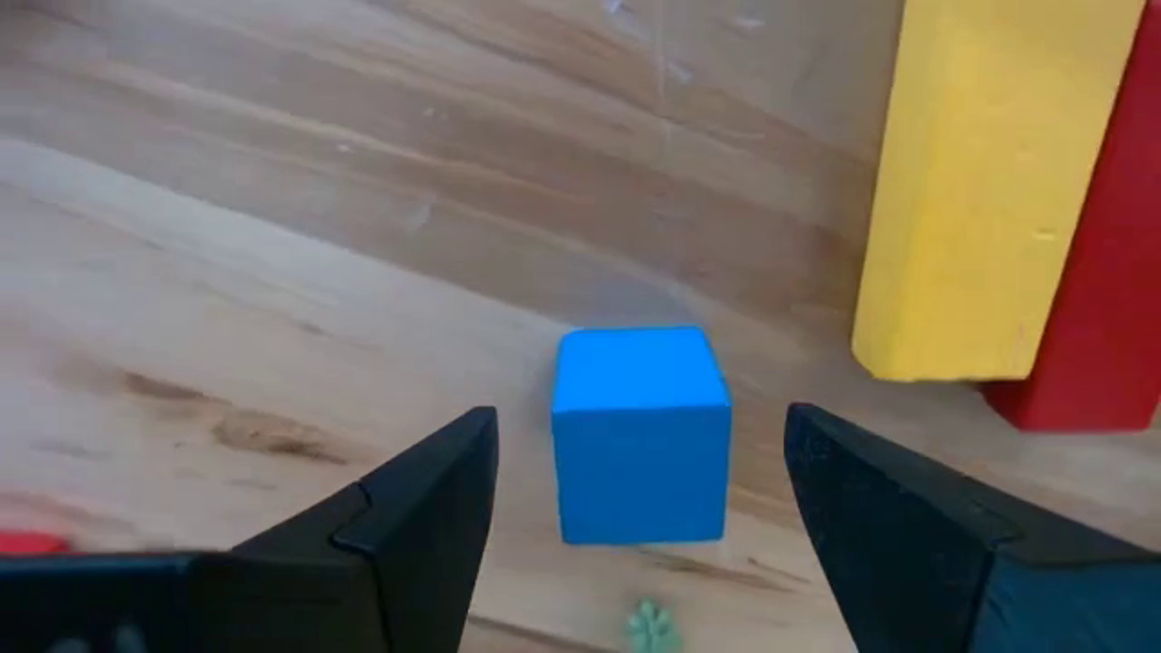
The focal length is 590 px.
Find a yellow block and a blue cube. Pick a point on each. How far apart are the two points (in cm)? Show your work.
Yellow block: at (1009, 69), depth: about 9.2 cm
Blue cube: at (643, 396), depth: about 10.0 cm
Difference in the image plane: about 7.8 cm
Depth difference = 10.0 - 9.2 = 0.8 cm
Distance = sqrt(difference in the image plane^2 + depth difference^2) = sqrt(7.8^2 + 0.8^2) = 7.8 cm
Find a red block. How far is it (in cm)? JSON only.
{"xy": [1091, 390], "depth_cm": 11.3}
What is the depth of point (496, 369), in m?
0.129
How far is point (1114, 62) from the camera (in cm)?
9.0
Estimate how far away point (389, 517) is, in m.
0.066
